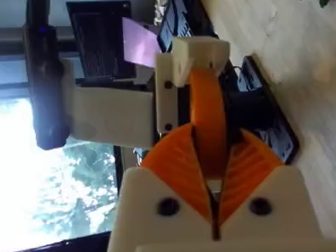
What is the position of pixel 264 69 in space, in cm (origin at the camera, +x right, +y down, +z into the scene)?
(15.8, -9.4, 49.6)

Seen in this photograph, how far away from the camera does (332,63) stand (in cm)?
33.1

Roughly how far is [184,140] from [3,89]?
12.463 ft

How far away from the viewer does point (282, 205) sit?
13.1 centimetres

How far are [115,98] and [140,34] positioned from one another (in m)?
1.82

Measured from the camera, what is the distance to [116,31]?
2.21 m

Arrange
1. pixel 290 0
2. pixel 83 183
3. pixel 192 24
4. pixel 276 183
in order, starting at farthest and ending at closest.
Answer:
pixel 83 183 → pixel 192 24 → pixel 290 0 → pixel 276 183

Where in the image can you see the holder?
(197, 57)

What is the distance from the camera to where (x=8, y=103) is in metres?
3.60

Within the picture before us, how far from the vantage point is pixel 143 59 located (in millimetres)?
2092

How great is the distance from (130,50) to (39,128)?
1906mm

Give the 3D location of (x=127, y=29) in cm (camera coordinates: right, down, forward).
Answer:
(-26.4, -64.9, 212.9)

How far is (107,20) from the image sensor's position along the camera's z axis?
2.19m

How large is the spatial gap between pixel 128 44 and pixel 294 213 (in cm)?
214.0

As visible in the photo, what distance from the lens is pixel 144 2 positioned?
119.22 inches

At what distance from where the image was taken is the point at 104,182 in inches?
135.35

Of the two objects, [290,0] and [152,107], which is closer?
[152,107]
